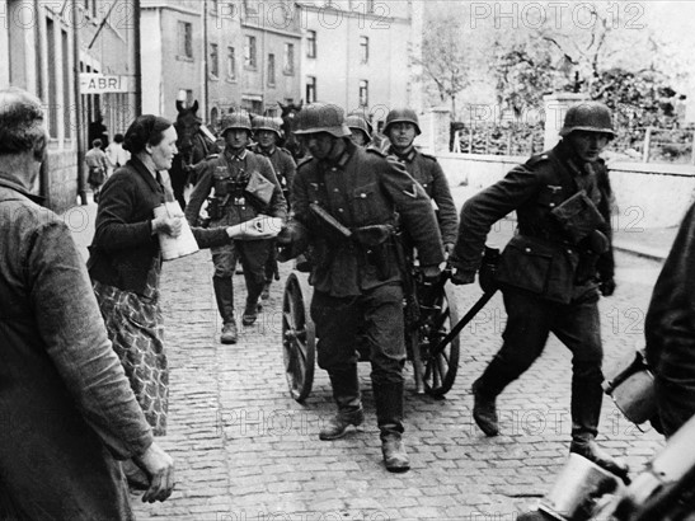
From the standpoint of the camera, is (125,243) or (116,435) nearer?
(116,435)

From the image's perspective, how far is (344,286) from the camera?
622 centimetres

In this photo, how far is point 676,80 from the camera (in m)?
32.9

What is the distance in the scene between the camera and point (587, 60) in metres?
33.7

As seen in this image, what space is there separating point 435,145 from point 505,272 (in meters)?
26.8

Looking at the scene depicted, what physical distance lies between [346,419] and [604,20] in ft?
93.7

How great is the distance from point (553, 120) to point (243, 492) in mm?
18772

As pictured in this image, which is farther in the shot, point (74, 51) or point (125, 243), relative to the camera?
point (74, 51)

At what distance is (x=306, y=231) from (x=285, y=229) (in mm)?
148

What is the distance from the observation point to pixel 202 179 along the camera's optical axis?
9883mm

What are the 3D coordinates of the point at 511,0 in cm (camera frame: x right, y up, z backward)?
(568, 901, -3813)

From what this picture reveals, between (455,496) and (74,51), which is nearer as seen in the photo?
(455,496)

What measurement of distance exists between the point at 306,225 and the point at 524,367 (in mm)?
1537

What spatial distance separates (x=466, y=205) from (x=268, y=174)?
4.44 meters

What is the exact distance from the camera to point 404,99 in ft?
250

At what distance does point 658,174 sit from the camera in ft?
68.0

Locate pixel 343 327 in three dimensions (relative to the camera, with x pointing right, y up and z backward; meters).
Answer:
(-0.02, -0.38, -6.34)

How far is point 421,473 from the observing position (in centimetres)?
583

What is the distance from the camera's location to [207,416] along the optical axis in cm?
697

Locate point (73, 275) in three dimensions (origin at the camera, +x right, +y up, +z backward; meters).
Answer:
(-0.74, -0.04, -2.94)

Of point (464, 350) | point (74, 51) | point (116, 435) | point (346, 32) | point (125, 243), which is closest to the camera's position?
point (116, 435)

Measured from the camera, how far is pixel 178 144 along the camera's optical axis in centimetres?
1931

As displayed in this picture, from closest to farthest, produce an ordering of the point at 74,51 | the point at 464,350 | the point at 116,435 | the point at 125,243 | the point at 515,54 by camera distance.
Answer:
the point at 116,435 → the point at 125,243 → the point at 464,350 → the point at 74,51 → the point at 515,54
